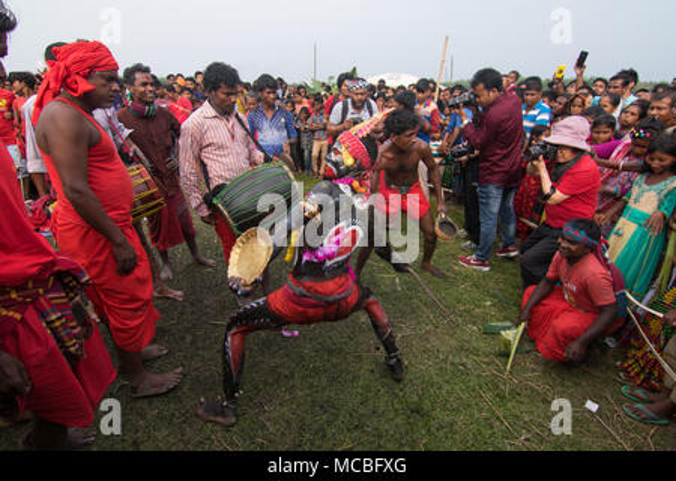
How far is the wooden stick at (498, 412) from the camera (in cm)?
272.1
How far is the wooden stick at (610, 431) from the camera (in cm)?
254.5
